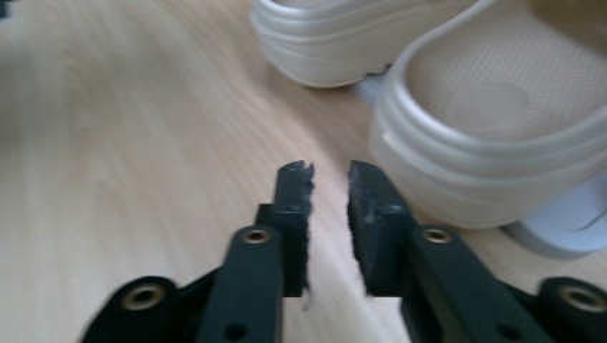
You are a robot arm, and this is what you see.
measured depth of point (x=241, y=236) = 6.9 cm
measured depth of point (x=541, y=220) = 14.1 cm
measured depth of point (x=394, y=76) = 12.8 cm
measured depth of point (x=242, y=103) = 22.3 cm
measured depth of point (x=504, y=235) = 15.2 cm
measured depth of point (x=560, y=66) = 14.7 cm
